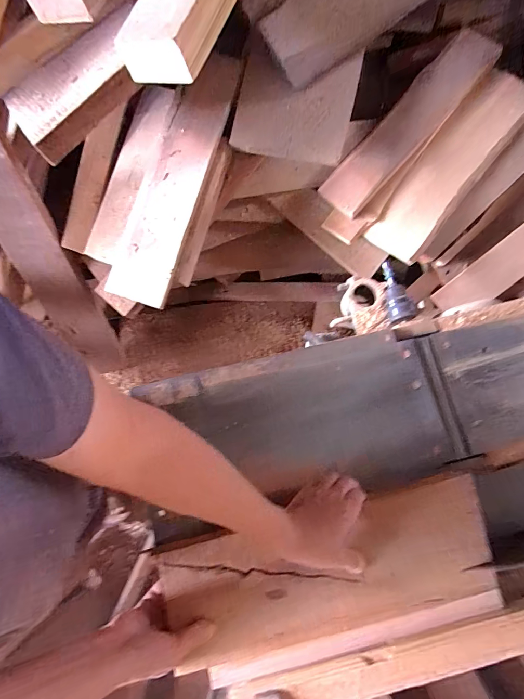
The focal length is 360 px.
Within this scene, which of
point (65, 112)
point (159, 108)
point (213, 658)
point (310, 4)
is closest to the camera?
point (213, 658)

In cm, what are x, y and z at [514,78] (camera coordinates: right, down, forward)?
(68.2, -73.1, 96.8)

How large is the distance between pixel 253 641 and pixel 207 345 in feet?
3.044

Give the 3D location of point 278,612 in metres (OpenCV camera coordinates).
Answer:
(0.023, 0.351, 0.478)

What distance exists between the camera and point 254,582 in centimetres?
48.7

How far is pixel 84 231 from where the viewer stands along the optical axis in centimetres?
93.5

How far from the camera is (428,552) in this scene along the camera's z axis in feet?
1.600

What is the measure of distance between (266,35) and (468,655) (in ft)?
3.911

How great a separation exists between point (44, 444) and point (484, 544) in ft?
1.843

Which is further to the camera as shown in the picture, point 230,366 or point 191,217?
point 191,217

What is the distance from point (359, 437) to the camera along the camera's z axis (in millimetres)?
588

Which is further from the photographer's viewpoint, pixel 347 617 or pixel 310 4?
pixel 310 4

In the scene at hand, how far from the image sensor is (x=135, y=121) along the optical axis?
0.927m

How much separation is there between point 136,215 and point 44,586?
79.2 centimetres

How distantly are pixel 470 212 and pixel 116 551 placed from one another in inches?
55.82

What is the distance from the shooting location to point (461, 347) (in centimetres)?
62.2

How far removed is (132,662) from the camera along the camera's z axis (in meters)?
0.409

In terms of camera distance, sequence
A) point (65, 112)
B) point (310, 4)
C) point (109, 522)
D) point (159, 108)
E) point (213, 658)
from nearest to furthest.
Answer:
point (213, 658), point (65, 112), point (310, 4), point (159, 108), point (109, 522)

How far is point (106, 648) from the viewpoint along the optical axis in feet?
1.334

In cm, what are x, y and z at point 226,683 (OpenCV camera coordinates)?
(-4.8, 45.2, 48.7)

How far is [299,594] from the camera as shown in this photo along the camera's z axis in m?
0.484

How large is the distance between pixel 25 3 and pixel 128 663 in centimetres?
104.2
